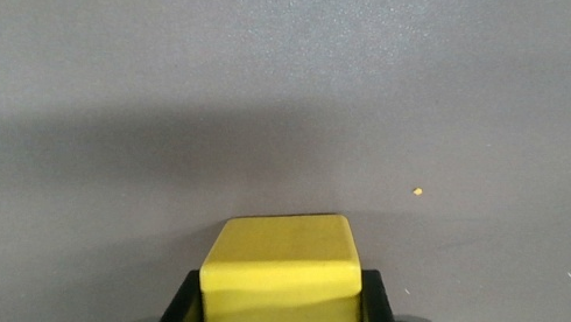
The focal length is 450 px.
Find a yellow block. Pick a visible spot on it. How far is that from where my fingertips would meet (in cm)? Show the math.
Where the fingertips would meet: at (284, 292), depth: about 16.4 cm
Yellow block: at (279, 277), depth: about 13.1 cm
Ahead = object depth - fingertip depth = 13.1 - 16.4 = -3.3 cm
Right of the fingertips: about 0.1 cm
Down from the fingertips: about -1.6 cm
Distance = sqrt(ahead^2 + right^2 + down^2) = sqrt((-3.3)^2 + 0.1^2 + (-1.6)^2) = 3.7 cm
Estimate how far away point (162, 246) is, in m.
0.177
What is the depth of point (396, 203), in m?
0.184
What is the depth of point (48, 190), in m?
0.170
